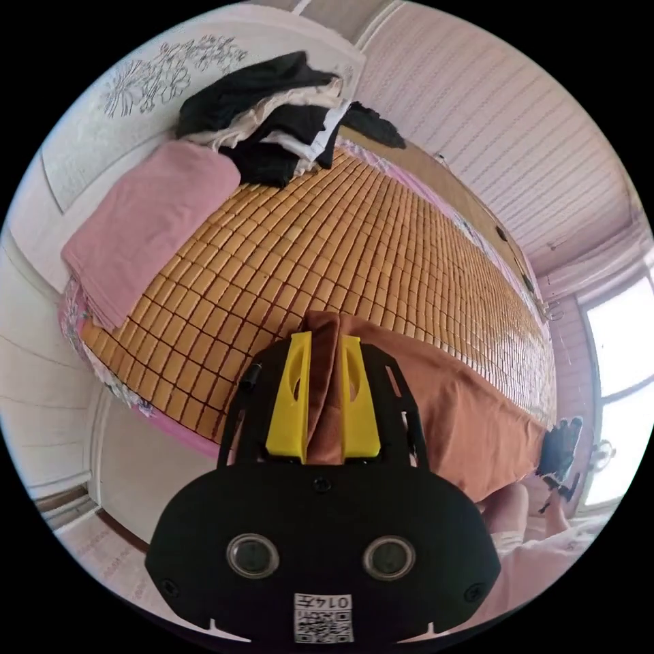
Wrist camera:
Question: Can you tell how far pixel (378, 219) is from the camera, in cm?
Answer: Approx. 45.3 centimetres

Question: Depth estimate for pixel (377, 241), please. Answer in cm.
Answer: Approx. 42.2 centimetres

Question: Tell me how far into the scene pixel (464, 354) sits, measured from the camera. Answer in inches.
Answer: Approx. 16.9 inches

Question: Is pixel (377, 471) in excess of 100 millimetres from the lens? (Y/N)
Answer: N

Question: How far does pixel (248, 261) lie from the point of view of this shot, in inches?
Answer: Approx. 11.9 inches

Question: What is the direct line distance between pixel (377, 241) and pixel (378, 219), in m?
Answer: Approx. 0.093 metres

